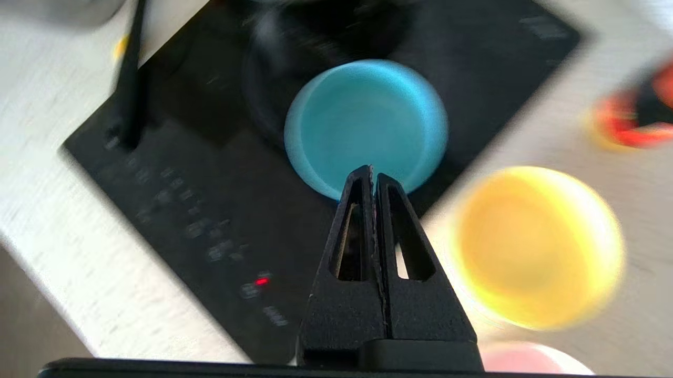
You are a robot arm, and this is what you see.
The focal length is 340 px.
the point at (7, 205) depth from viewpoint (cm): 34.0
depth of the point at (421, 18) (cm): 32.6
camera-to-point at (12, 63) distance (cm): 36.9
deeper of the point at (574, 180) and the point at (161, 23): point at (161, 23)
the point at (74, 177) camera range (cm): 33.9
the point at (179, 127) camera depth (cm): 33.9
